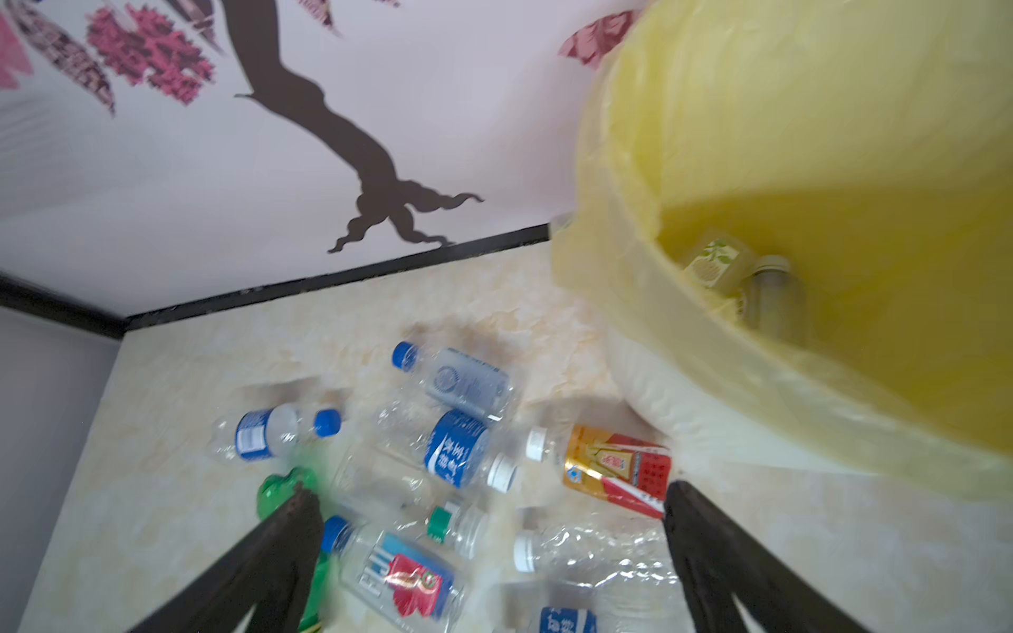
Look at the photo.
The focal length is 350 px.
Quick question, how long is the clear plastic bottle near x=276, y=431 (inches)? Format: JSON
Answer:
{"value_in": 6.6}
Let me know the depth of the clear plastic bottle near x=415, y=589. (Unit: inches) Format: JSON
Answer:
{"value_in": 12.8}
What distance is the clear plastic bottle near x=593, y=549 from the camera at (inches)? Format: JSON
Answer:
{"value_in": 13.6}
